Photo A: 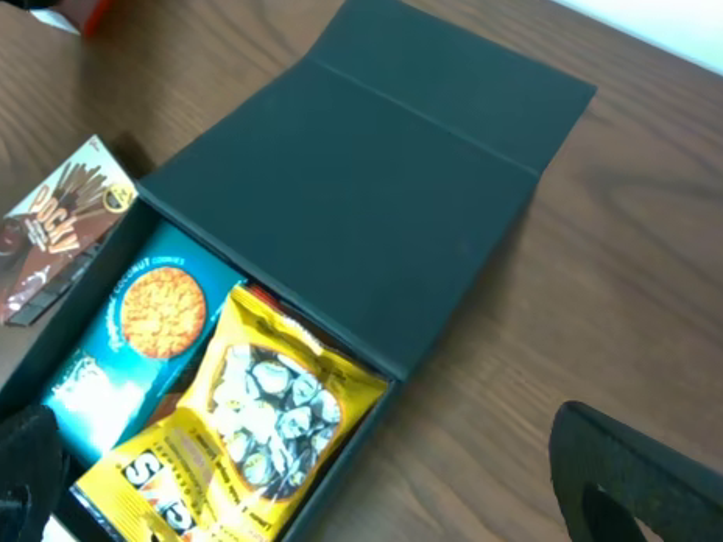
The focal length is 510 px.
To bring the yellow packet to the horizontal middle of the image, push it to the right.
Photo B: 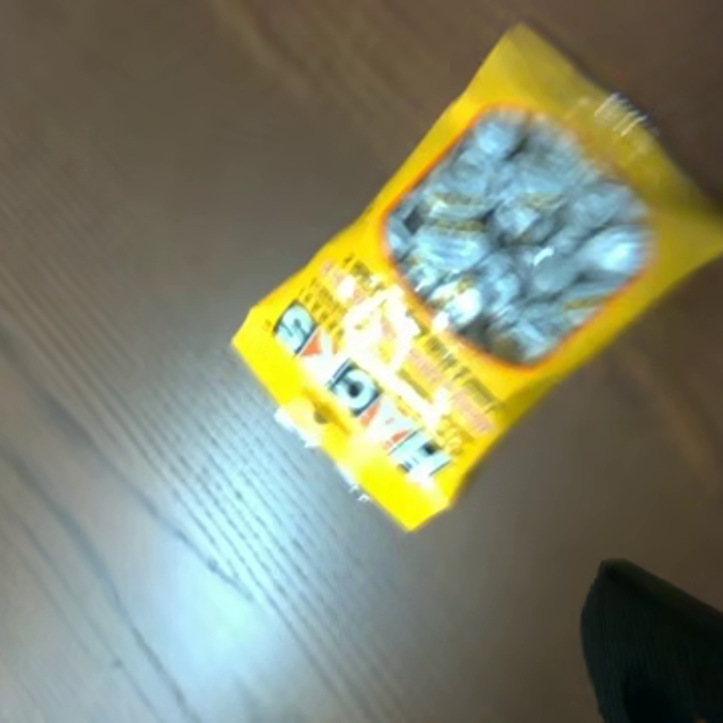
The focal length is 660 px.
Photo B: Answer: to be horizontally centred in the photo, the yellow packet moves left.
